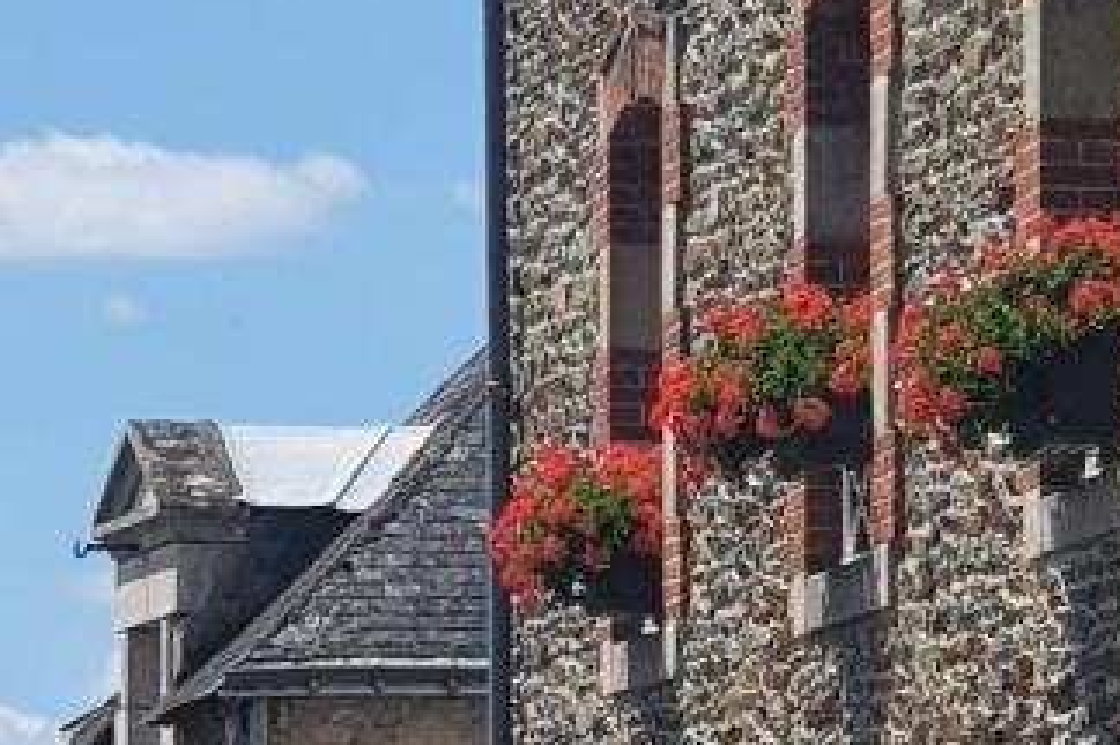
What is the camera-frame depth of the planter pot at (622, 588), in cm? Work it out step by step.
Edge pixels: (573, 588), (662, 588)
Physical span parallel to the image plane ≈ 30.0 cm
Apparent span = 662 - 573 = 89 px
Focal length ≈ 6080 px
Depth = focal length · physical span / apparent span = 6080 · 30.0 / 89 = 2049.4 cm
